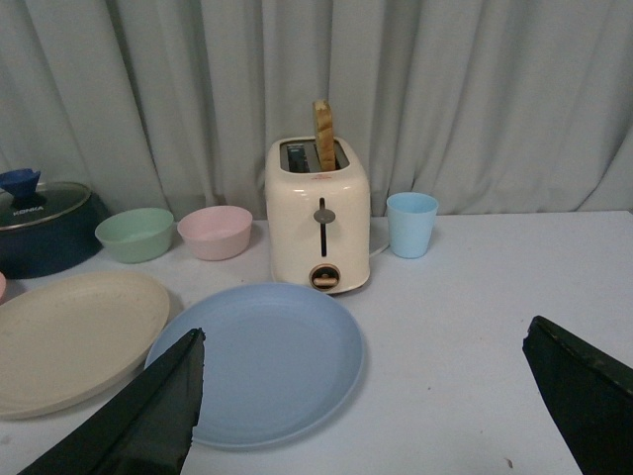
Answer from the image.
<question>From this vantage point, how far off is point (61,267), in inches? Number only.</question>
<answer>23.7</answer>
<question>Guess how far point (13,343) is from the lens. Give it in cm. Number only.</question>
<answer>46.6</answer>
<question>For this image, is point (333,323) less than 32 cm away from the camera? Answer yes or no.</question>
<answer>no</answer>
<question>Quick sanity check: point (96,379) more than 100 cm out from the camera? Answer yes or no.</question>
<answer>no</answer>
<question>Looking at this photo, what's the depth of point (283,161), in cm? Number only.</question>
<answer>53.8</answer>
